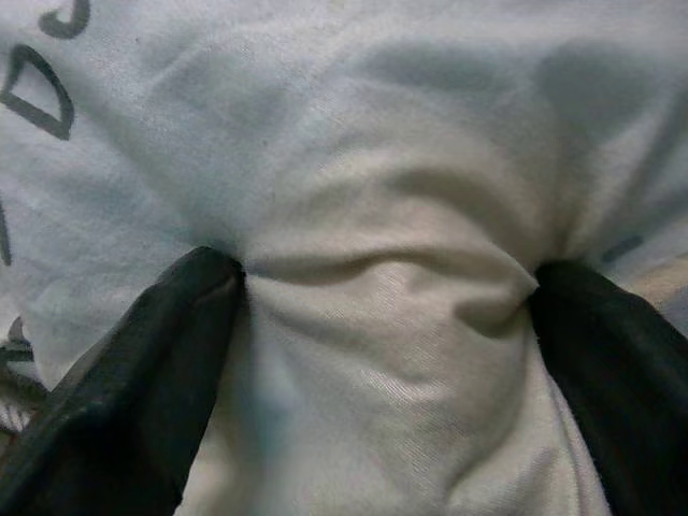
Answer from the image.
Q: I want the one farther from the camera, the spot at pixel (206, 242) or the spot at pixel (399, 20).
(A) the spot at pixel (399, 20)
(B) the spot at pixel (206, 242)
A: (B) the spot at pixel (206, 242)
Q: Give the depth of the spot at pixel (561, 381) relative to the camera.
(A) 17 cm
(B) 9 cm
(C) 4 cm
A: (B) 9 cm
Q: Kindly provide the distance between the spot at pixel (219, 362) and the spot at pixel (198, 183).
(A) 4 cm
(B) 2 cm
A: (A) 4 cm
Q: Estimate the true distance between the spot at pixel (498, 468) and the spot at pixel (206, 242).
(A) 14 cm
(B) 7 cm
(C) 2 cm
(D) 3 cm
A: (B) 7 cm
